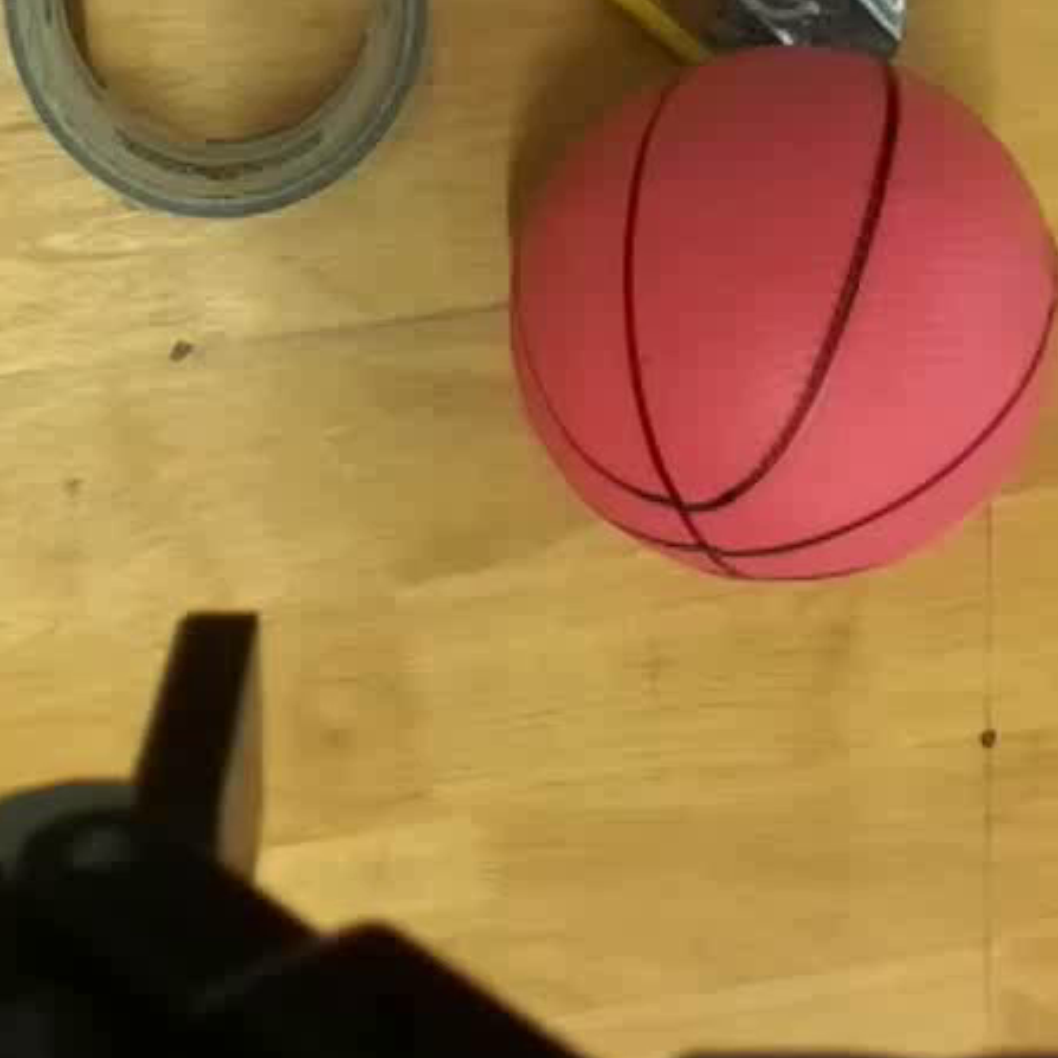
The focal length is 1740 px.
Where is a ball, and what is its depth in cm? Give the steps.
Pixel: (789, 252)
Edges: (786, 48), (786, 578)
Apparent size = 578 − 48 = 530 px
Physical size ≈ 11.0 cm
Depth = focal length × physical size / apparent size = 1740 × 11.0 / 530 = 36.1 cm
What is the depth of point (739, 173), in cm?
34.2
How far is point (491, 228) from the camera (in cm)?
44.1
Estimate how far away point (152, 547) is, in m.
0.465
